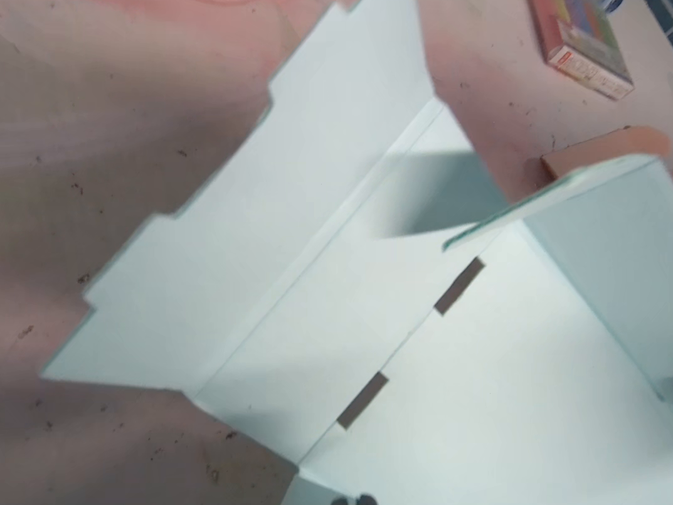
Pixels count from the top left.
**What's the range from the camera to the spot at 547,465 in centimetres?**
14.8 cm

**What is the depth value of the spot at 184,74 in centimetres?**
20.6 cm

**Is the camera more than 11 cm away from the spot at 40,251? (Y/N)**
Y

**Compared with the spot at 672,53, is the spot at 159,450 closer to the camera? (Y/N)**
Y

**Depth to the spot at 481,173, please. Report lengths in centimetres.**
12.5 cm

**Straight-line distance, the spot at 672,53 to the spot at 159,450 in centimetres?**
72.0 cm

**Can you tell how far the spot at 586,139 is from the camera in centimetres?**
35.3 cm

